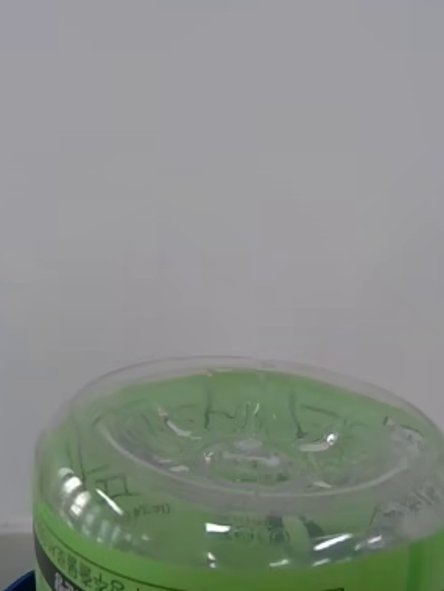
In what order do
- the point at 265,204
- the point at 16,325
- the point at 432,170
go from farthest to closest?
the point at 16,325, the point at 265,204, the point at 432,170

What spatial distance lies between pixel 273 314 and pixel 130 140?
12.5 cm

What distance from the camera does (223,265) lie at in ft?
1.127

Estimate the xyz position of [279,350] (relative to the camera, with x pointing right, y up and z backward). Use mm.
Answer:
(32, -31, -340)

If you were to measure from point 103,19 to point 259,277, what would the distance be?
0.532 ft

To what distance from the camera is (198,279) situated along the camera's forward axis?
0.351 m

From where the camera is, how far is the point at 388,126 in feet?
0.991

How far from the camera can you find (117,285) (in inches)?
14.69

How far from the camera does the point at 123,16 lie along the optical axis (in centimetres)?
34.0

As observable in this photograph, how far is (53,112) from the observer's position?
363 millimetres

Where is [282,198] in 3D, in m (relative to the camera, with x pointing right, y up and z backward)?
(0.032, 0.050, -0.324)

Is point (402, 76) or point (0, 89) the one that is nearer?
point (402, 76)

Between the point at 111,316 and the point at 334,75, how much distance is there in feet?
0.611

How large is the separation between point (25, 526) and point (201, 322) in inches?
9.75

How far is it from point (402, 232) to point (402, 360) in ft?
0.216

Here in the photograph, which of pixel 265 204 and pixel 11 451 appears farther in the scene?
pixel 11 451

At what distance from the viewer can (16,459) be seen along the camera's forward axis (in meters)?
0.444

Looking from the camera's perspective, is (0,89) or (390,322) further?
(0,89)

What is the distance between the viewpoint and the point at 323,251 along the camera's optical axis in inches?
12.68

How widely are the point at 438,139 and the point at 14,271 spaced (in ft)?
0.857

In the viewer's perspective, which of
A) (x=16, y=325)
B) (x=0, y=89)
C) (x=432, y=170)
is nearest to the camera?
(x=432, y=170)

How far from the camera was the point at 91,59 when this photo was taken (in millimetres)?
350

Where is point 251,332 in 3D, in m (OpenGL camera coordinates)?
(0.017, -0.021, -0.345)
